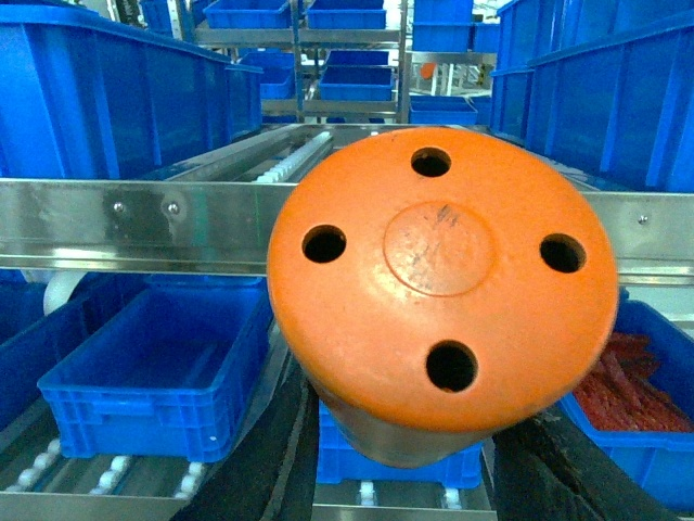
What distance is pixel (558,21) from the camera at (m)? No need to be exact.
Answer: Roughly 0.81 m.
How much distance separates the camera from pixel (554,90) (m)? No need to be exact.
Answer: The camera is 0.69 m from pixel (554,90).
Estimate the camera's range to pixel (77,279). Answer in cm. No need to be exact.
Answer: I'd estimate 101 cm.
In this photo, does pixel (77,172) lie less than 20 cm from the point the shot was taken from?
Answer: no
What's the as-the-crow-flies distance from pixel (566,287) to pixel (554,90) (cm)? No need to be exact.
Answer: approx 75 cm
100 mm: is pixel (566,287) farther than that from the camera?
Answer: no
